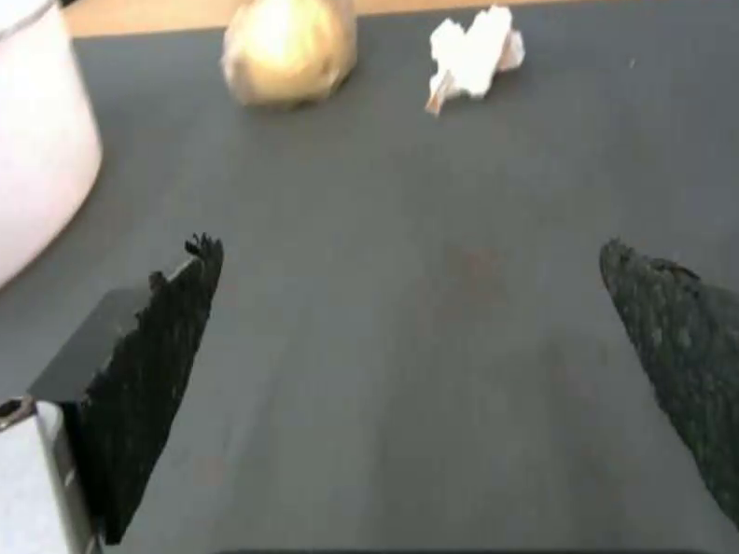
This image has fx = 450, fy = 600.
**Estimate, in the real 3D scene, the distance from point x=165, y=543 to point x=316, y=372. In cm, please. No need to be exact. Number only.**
7

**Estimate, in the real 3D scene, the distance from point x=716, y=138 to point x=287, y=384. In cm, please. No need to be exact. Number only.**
23

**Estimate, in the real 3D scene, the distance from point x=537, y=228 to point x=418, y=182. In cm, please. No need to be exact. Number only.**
6

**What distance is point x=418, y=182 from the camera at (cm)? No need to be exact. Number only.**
24

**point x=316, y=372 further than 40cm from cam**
no

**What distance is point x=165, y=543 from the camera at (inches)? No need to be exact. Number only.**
6

